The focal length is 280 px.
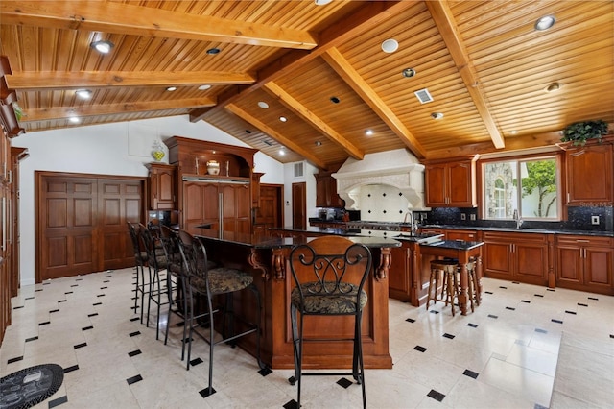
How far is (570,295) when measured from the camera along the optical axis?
167 inches

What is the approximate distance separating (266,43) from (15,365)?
3.94 metres

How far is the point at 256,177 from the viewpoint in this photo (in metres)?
8.36

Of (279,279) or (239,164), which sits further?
(239,164)

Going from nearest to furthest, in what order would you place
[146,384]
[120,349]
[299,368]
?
[299,368], [146,384], [120,349]

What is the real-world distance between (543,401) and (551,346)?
3.45ft

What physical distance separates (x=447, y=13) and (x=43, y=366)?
5.30 m

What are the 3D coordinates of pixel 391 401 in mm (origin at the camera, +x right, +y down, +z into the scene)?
(592, 1374, 1975)

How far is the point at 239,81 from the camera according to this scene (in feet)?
14.9

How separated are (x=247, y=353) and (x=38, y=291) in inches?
174

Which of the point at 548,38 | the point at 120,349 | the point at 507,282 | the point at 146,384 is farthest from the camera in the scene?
the point at 507,282

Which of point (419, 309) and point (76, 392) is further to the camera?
point (419, 309)

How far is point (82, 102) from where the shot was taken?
4.46 meters

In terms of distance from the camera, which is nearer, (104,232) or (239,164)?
(104,232)

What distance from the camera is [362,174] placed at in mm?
7242

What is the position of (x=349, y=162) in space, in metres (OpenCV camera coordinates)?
(1.15, -1.12, 7.62)

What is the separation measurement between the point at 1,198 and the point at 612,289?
773cm

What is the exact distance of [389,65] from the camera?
4.21 meters

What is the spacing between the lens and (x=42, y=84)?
3.10 metres

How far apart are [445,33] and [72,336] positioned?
17.8 ft

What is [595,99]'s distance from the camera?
407 cm

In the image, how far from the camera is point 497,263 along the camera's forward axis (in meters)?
5.14

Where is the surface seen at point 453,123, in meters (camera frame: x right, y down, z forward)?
(2.72, -1.51, 5.26)
